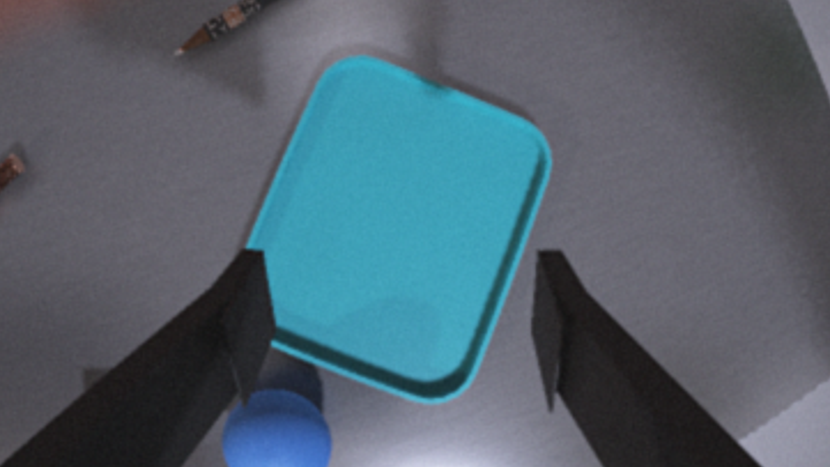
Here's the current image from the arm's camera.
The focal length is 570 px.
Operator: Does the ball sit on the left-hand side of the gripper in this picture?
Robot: Yes.
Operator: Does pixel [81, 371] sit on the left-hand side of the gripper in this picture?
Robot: Yes.
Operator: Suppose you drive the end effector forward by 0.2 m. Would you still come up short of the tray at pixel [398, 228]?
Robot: No.
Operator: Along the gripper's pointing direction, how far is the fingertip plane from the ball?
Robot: 0.018 m.
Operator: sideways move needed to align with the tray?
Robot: 0.007 m to the left.
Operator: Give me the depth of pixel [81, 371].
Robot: 0.206 m.
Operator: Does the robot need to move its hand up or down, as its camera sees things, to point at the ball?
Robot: Down.
